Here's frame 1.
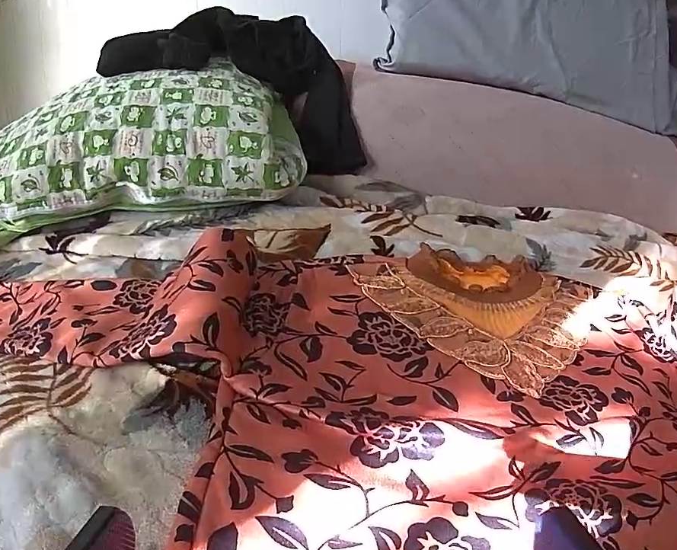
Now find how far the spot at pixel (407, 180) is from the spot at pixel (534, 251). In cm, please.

Roughly 21.8 cm.

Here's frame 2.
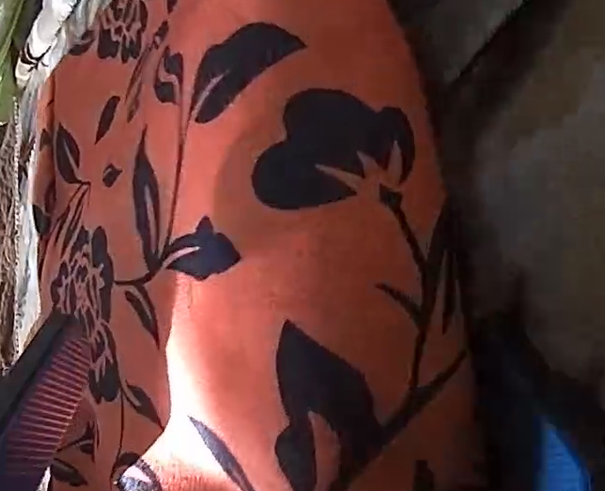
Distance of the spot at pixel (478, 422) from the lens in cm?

It's roughly 10.4 cm from the lens.

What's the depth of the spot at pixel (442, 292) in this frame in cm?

Approximately 10.2 cm.

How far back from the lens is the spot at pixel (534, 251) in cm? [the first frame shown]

It's roughly 60.9 cm from the lens.

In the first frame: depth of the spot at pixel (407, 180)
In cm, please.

That's 70.5 cm.

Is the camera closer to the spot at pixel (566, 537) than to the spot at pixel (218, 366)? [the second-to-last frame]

Yes

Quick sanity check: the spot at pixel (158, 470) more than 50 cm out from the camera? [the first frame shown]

No

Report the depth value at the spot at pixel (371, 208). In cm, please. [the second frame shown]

Roughly 10.0 cm from the viewpoint.

